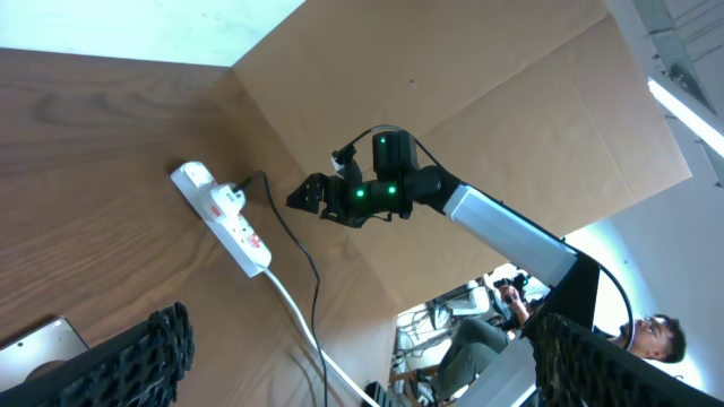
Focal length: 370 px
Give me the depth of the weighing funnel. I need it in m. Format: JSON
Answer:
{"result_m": null}
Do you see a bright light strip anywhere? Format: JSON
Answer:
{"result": true}
